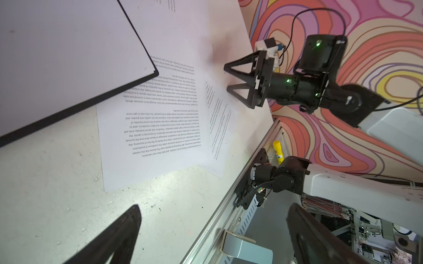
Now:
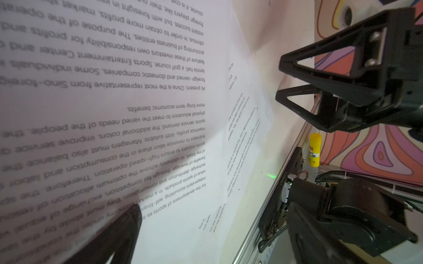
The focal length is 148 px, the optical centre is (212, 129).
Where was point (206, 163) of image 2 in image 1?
[198, 138]
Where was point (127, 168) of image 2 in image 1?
[171, 131]
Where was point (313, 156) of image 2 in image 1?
[278, 157]
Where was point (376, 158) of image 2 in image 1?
[327, 157]
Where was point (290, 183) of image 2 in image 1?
[255, 167]
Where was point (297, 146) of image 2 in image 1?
[262, 147]
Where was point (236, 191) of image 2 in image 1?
[216, 160]
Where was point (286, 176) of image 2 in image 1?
[253, 164]
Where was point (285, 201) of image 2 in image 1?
[253, 179]
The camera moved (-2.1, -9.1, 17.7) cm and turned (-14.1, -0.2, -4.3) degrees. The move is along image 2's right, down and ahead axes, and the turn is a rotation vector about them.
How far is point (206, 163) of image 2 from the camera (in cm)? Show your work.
Match in image 1: (198, 138)
Lens distortion: small
Corrected for the turn = (198, 138) rotated by (14.1, 0.2, 4.3) degrees = (199, 100)
Shift in y = 100 - 163 = -63 px
Pixels from centre = 100 - 129 = -29 px
Depth = (focal length · move down - pixels from centre · move ahead) / shift = (148 · (-9.1) - (-29) · 17.7) / (-63) = (-1346.8 - (-513.3)) / (-63) = -833.5 / (-63) = 13.2 cm
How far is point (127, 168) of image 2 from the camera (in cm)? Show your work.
Match in image 1: (171, 131)
Lens distortion: small
Corrected for the turn = (171, 131) rotated by (14.1, 0.2, 4.3) degrees = (172, 91)
Shift in y = 91 - 168 = -77 px
Pixels from centre = 91 - 129 = -38 px
Depth = (focal length · move down - pixels from centre · move ahead) / shift = (148 · (-9.1) - (-38) · 17.7) / (-77) = (-1346.8 - (-672.6)) / (-77) = -674.2 / (-77) = 8.8 cm
